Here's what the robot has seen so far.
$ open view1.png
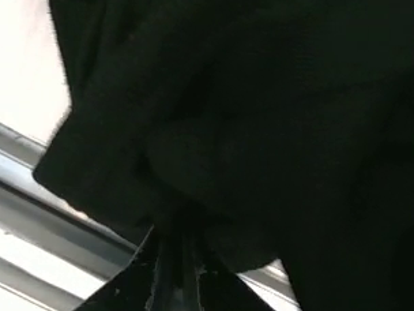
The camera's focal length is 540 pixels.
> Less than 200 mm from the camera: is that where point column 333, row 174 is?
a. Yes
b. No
a
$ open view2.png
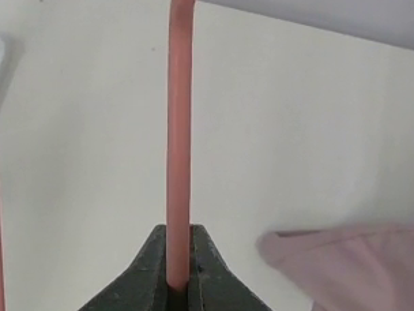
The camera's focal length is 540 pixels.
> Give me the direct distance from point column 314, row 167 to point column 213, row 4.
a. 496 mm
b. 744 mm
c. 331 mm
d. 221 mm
d
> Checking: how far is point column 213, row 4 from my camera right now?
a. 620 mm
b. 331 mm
a
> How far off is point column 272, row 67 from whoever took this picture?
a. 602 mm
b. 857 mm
a
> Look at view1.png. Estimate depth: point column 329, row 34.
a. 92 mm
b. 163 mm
a
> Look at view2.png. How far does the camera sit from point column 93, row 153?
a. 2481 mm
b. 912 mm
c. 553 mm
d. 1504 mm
c
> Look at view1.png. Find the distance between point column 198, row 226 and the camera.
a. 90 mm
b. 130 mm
b
